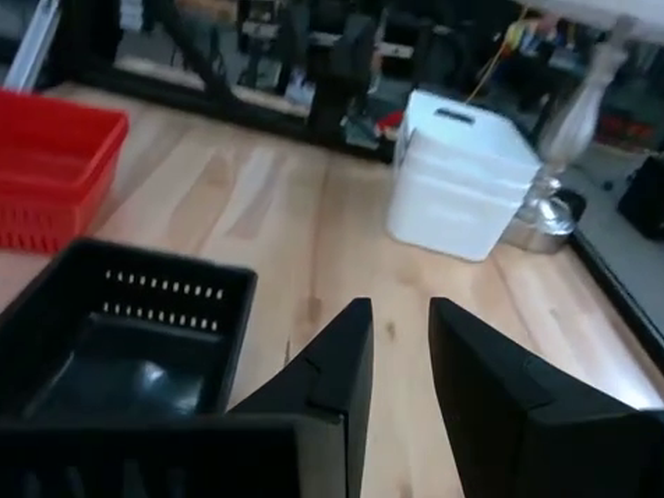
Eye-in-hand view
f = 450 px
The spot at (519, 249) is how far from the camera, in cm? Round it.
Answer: Maybe 55 centimeters.
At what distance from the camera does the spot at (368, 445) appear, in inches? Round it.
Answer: It's about 11 inches away.
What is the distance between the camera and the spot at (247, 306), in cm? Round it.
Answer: The depth is 27 centimeters.
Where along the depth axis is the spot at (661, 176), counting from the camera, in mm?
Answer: The spot at (661, 176) sits about 2824 millimeters away.
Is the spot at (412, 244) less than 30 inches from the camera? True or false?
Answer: True.
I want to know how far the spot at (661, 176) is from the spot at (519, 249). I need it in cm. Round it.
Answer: They're about 302 centimeters apart.
